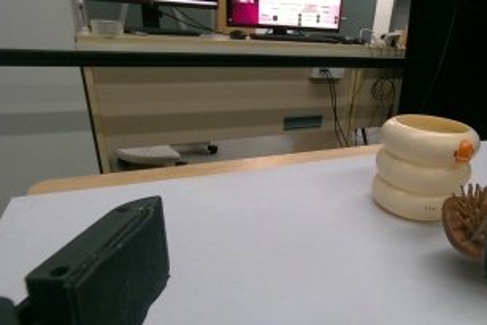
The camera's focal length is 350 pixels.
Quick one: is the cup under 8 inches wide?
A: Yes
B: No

A: Yes

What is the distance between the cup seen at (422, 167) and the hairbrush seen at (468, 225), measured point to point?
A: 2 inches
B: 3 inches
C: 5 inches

B: 3 inches

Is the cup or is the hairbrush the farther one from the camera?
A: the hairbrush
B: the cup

B: the cup

